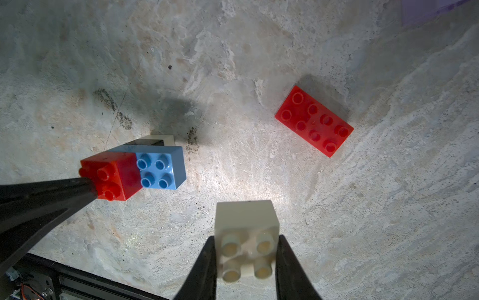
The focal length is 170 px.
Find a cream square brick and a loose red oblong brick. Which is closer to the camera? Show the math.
Cream square brick: pixel (246, 226), depth ≈ 8.4 cm
Loose red oblong brick: pixel (313, 122), depth ≈ 14.9 cm
Compare the depths: 8.4 < 14.9
Closer: cream square brick
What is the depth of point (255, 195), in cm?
19.8
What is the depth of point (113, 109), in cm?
19.9
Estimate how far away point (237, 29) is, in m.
0.160
